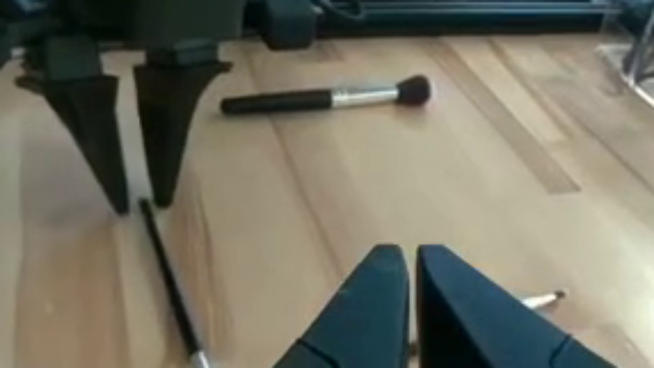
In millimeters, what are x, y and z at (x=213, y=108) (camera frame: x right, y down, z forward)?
(-69, -47, 458)

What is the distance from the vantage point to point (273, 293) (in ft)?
1.112

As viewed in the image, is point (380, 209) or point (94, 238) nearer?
point (94, 238)

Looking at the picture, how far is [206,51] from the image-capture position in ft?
1.195

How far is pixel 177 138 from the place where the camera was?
369mm

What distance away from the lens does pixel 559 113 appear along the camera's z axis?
0.506 metres

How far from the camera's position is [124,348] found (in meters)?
0.304

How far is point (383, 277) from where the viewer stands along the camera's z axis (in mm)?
93

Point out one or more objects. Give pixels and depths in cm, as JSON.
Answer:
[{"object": "stick", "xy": [174, 300], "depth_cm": 32.5}]

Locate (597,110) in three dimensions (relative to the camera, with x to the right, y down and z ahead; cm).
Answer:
(19.1, -5.2, 51.5)

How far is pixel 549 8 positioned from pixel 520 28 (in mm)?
38

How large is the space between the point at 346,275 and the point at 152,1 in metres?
0.152

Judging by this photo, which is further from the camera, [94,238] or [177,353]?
[94,238]

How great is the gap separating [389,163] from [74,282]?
18.8 cm

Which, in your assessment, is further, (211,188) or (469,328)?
(211,188)

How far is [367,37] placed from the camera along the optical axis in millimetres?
563

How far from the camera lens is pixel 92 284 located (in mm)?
330

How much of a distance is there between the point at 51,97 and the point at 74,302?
3.52 inches
